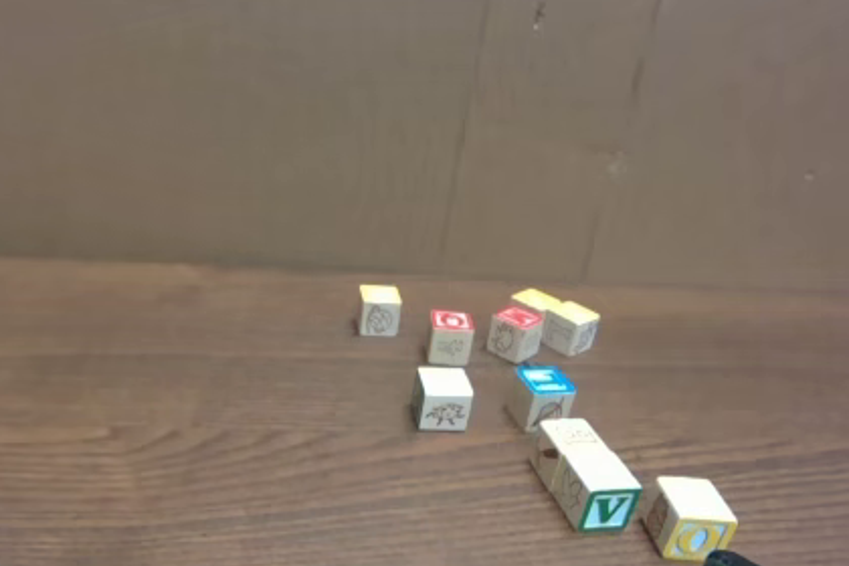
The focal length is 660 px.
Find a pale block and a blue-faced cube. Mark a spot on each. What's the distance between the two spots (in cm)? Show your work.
Pale block: pixel (688, 518), depth ≈ 32.0 cm
Blue-faced cube: pixel (540, 397), depth ≈ 40.7 cm
Offset in the image plane ≈ 7.1 cm
Depth offset = 40.7 - 32.0 = 8.7 cm
Distance = √(offset in the image plane² + depth offset²) = √(7.1² + 8.7²) = 11.2 cm
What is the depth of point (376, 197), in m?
0.590
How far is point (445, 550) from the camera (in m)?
0.322
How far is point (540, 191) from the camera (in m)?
0.596
